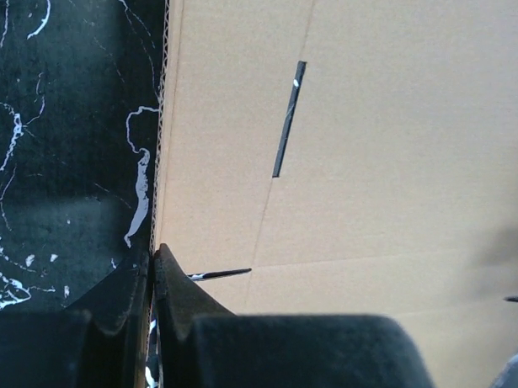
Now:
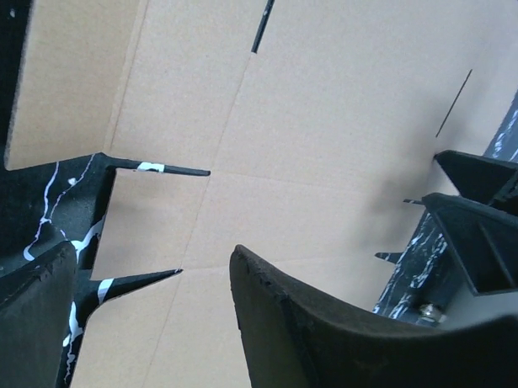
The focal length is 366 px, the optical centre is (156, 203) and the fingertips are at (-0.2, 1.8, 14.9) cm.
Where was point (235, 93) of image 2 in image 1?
[262, 211]
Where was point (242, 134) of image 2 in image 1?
[277, 236]
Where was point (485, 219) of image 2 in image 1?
out of view
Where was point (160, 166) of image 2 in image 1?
[199, 275]
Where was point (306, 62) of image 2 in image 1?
[339, 167]
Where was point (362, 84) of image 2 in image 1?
[426, 161]
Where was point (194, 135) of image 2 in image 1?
[228, 248]
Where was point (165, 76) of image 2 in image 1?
[191, 219]
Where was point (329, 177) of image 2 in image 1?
[401, 245]
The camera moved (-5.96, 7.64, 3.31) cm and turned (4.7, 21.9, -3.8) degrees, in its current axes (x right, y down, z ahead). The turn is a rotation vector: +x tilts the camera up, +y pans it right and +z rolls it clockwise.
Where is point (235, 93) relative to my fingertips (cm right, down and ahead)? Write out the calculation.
In image 1: (262, 211)
Lens distortion: small
Corrected for the turn = (262, 211) rotated by (-4.7, -21.9, 3.8) degrees = (118, 243)
Parallax in y = 243 − 93 = 150 px
Pixels from centre = 243 − 203 = 40 px
Depth = (focal length × move down − pixels from centre × move ahead) ÷ parallax = (366 × 7.64 − 40 × 3.31) ÷ 150 = (2796.24 − 132.4) ÷ 150 = 2663.84 ÷ 150 = 17.8 cm
Right of the camera = (x − centre x) × depth ÷ focal length = (235 − 156) × 17.8 ÷ 366 = 3.8 cm
Down from the camera = (y − centre y) × depth ÷ focal length = (93 − 203) × 17.8 ÷ 366 = -5.3 cm
From the fingertips = (right, down, depth) − fingertips = (3.8, -5.3, 17.8) − (-0.2, 1.8, 14.9) = (4.0, -7.1, 2.9) cm
Between the fingers? no
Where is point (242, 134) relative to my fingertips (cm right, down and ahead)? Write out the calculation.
In image 1: (277, 236)
Lens distortion: small
Corrected for the turn = (277, 236) rotated by (-4.7, -21.9, 3.8) degrees = (130, 268)
Parallax in y = 268 − 134 = 134 px
Pixels from centre = 268 − 203 = 65 px
Depth = (focal length × move down − pixels from centre × move ahead) ÷ parallax = (366 × 7.64 − 65 × 3.31) ÷ 134 = (2796.24 − 215.15) ÷ 134 = 2581.09 ÷ 134 = 19.3 cm
Right of the camera = (x − centre x) × depth ÷ focal length = (242 − 156) × 19.3 ÷ 366 = 4.5 cm
Down from the camera = (y − centre y) × depth ÷ focal length = (134 − 203) × 19.3 ÷ 366 = -3.6 cm
From the fingertips = (right, down, depth) − fingertips = (4.5, -3.6, 19.3) − (-0.2, 1.8, 14.9) = (4.7, -5.4, 4.4) cm
Between the fingers? no
